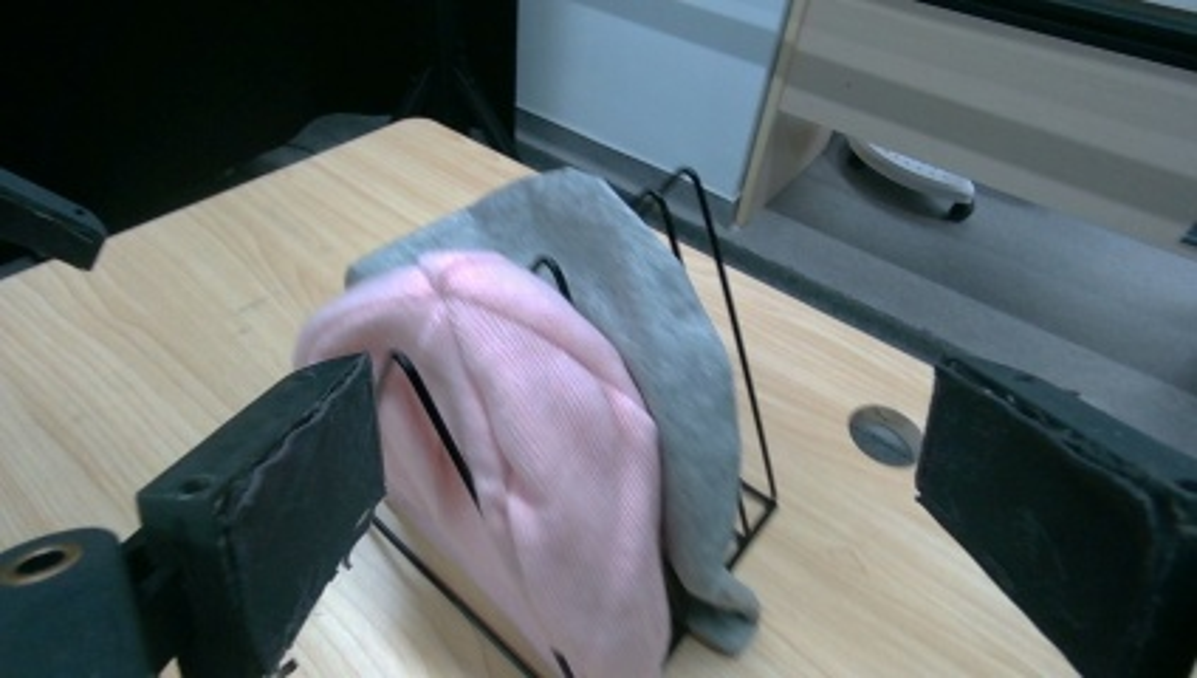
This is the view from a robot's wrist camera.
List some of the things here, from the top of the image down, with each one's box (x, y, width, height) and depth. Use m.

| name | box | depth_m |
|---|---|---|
| white power strip | [847, 138, 130, 82] | 1.632 |
| black wire rack | [373, 167, 406, 508] | 0.350 |
| pink knit hat | [294, 251, 375, 427] | 0.186 |

